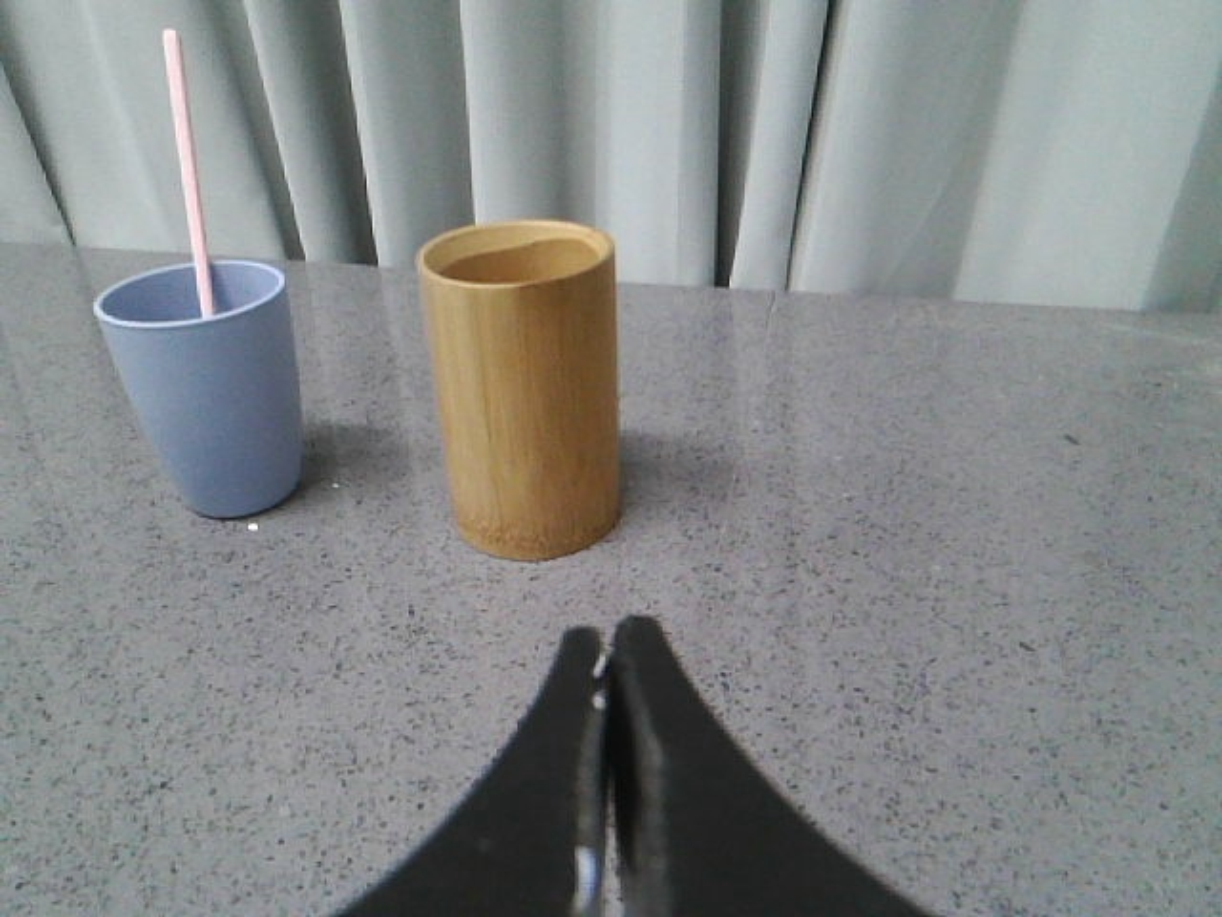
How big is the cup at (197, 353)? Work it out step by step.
Actual span: about 12.0 cm
Edge pixels: (185, 264), (221, 517)
Span in the image = sqrt((221 - 185)^2 + (517 - 264)^2) = 256 px
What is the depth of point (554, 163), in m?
0.709
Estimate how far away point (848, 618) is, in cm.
37.6
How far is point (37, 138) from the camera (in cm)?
78.2
